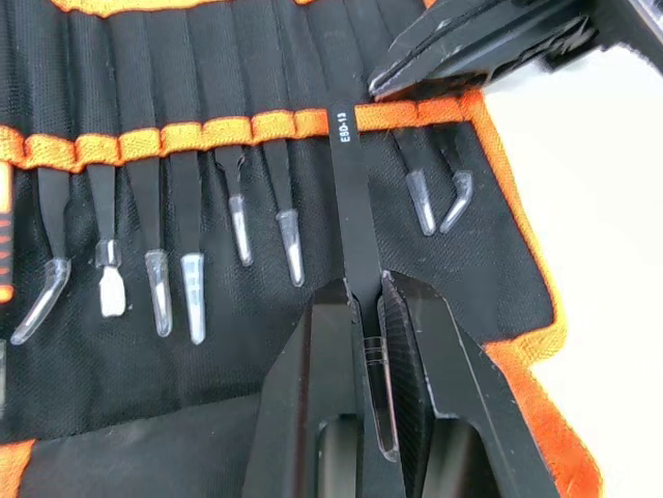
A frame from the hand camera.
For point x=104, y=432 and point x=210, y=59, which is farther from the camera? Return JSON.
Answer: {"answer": "point x=210, y=59"}
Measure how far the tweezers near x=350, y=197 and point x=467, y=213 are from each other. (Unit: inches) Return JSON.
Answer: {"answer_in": 2.2}
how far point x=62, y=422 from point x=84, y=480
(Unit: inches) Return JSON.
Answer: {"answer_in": 0.7}
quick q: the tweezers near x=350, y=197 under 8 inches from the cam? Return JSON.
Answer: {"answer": true}
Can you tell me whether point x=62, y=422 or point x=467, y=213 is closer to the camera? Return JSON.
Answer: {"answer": "point x=62, y=422"}
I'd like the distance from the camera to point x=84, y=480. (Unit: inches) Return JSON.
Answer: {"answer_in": 4.2}
